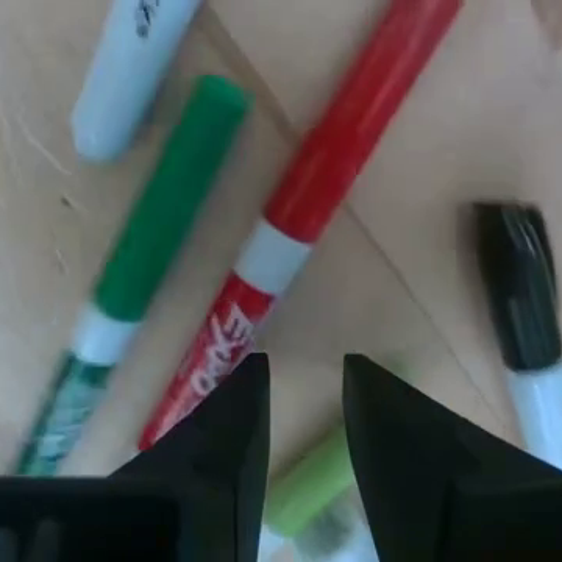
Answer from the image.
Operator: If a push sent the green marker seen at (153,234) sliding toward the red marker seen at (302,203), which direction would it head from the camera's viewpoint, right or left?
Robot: Right
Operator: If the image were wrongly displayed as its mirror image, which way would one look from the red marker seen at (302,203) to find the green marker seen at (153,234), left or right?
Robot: Right
